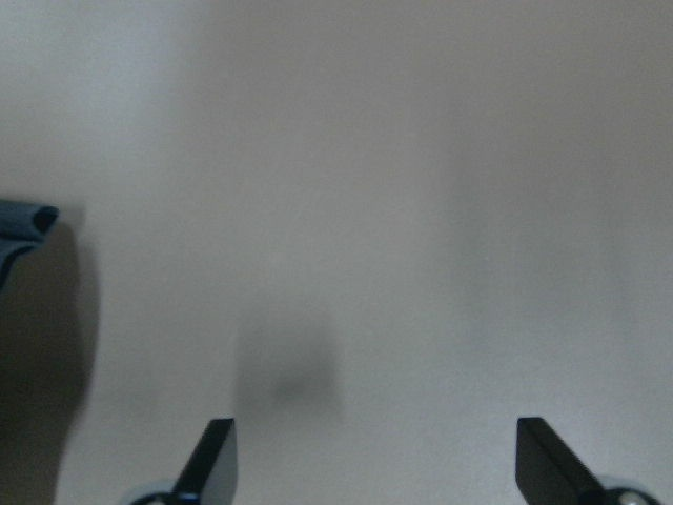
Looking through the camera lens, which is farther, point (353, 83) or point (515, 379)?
point (353, 83)

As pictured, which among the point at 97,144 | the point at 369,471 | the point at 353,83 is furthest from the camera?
the point at 353,83

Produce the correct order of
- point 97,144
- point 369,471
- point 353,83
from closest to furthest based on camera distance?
1. point 369,471
2. point 97,144
3. point 353,83

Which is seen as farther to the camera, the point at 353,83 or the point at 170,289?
the point at 353,83

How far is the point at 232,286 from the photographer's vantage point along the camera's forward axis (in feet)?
0.693

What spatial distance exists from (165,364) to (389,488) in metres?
0.102

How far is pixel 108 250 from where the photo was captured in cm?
20.9

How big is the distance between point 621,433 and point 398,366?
0.105 m

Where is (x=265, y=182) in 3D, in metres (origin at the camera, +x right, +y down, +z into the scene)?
(-0.034, -0.032, 0.231)

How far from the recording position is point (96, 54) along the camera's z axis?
0.808 feet

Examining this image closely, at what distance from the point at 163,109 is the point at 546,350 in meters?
0.216

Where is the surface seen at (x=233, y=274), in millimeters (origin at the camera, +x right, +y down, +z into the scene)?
(-46, 10, 213)

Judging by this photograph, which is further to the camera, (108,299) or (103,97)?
(103,97)

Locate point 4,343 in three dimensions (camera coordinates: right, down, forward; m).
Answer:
(-0.133, 0.037, 0.193)

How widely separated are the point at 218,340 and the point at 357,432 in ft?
0.225

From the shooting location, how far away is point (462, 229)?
0.787 ft

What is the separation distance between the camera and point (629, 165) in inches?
10.36

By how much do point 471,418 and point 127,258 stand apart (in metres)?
0.163

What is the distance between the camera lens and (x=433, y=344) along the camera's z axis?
0.218 m

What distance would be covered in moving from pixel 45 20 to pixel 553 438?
0.954ft

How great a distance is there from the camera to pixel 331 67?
26.1cm

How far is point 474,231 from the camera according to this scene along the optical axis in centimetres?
24.1

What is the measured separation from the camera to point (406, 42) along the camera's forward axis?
0.276m
